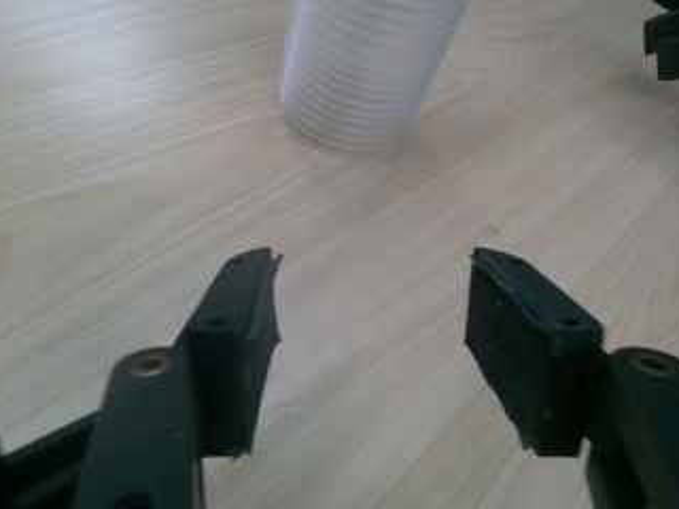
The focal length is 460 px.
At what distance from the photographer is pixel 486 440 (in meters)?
0.163

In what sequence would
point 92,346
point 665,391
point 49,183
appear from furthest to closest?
point 49,183 → point 92,346 → point 665,391

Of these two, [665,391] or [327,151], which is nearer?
[665,391]

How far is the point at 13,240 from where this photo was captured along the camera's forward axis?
157 millimetres

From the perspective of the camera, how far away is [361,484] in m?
0.144

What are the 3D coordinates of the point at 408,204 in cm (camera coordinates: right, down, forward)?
(3.2, -2.3, 21.7)

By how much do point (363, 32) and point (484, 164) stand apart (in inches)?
4.16

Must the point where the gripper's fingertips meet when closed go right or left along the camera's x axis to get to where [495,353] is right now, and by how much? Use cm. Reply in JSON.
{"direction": "right", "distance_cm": 2.4}

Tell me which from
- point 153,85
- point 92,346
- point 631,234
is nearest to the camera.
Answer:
point 92,346

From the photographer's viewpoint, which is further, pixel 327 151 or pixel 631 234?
pixel 631 234

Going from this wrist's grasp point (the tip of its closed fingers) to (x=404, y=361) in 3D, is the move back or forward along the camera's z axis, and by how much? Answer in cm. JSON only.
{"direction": "forward", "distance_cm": 5.8}

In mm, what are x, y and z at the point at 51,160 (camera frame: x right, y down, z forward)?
(-115, -38, 180)

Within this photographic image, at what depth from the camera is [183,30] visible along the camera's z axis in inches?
9.63

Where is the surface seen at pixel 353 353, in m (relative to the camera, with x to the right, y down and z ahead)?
(0.005, 0.036, 0.168)

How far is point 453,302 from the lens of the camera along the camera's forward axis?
0.192 metres

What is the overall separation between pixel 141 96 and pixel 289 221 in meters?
0.094

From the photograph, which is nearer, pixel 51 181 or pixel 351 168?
pixel 51 181

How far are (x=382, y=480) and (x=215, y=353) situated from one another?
99 mm

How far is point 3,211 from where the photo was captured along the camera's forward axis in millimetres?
162

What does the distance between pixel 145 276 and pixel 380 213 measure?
0.103 metres

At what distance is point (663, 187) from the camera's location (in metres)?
0.280

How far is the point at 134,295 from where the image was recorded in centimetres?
15.8

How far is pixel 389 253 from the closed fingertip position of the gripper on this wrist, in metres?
0.086

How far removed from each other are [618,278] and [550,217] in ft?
0.141

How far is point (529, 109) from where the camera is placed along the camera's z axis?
289 millimetres

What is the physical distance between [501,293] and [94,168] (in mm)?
167

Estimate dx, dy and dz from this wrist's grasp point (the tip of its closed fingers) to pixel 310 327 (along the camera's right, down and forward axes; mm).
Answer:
(-17, 19, 56)
